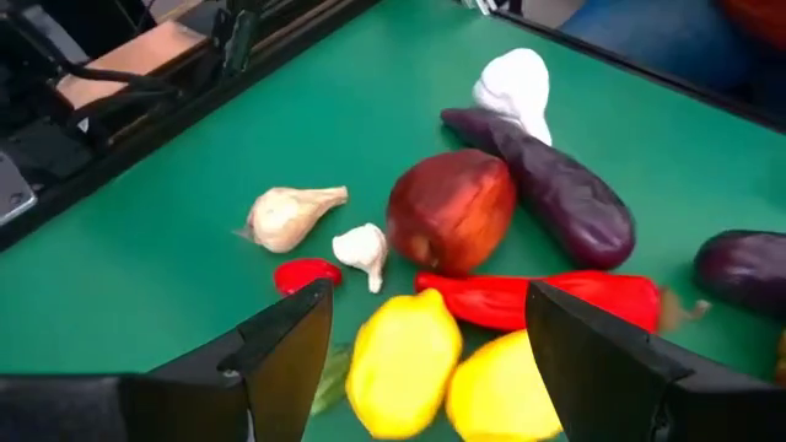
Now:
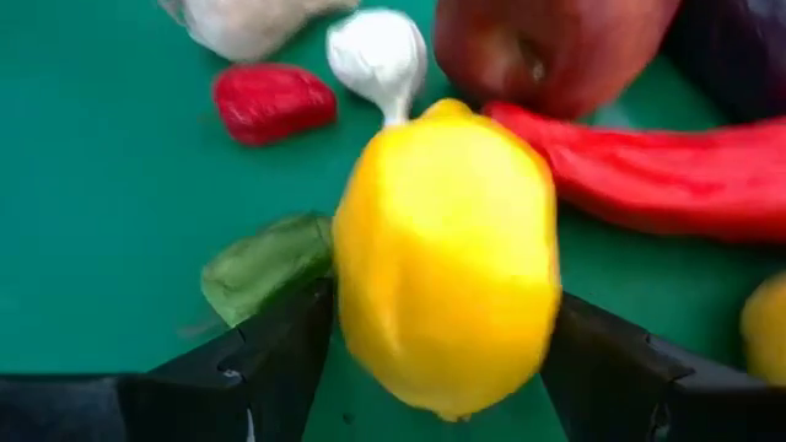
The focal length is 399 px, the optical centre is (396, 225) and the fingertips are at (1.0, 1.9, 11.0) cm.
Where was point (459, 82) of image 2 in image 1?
[404, 258]
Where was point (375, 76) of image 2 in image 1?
[360, 261]
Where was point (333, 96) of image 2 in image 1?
[339, 271]
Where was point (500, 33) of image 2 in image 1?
[420, 236]
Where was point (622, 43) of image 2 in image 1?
[474, 242]
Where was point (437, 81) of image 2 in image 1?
[394, 256]
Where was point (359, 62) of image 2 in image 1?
[351, 255]
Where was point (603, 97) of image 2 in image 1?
[476, 264]
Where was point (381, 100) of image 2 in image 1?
[365, 269]
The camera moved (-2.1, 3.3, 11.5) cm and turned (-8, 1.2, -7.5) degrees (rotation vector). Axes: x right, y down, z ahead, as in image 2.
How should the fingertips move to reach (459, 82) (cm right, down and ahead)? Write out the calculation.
Same point in image 1: (404, 258)
Lens distortion: small
Corrected for the turn = (404, 258) rotated by (8, -1.2, 7.5) degrees = (395, 203)
Shift in y = 203 - 82 = 121 px
Pixels from centre = 203 - 225 = -22 px
Depth = (focal length × move down - pixels from centre × move ahead) / shift = (399 × 3.3 - (-22) × 11.5) / 121 = (1316.7 - (-253)) / 121 = 1569.7 / 121 = 13.0 cm
Right of the camera = (x - centre x) × depth / focal length = (459 - 396) × 13.0 / 399 = 2.1 cm
Down from the camera = (y - centre y) × depth / focal length = (82 - 225) × 13.0 / 399 = -4.7 cm
Offset = (right, down, depth) - fingertips = (2.1, -4.7, 13.0) - (1.0, 1.9, 11.0) = (1.1, -6.6, 2.0) cm
Between the fingers? no
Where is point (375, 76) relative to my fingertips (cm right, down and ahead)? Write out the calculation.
Same point in image 1: (360, 261)
Lens distortion: small
Corrected for the turn = (360, 261) rotated by (8, -1.2, 7.5) degrees = (351, 200)
Shift in y = 200 - 76 = 124 px
Pixels from centre = 200 - 225 = -25 px
Depth = (focal length × move down - pixels from centre × move ahead) / shift = (399 × 3.3 - (-25) × 11.5) / 124 = (1316.7 - (-287.5)) / 124 = 1604.2 / 124 = 12.9 cm
Right of the camera = (x - centre x) × depth / focal length = (375 - 396) × 12.9 / 399 = -0.7 cm
Down from the camera = (y - centre y) × depth / focal length = (76 - 225) × 12.9 / 399 = -4.8 cm
Offset = (right, down, depth) - fingertips = (-0.7, -4.8, 12.9) - (1.0, 1.9, 11.0) = (-1.7, -6.7, 1.9) cm
Between the fingers? no
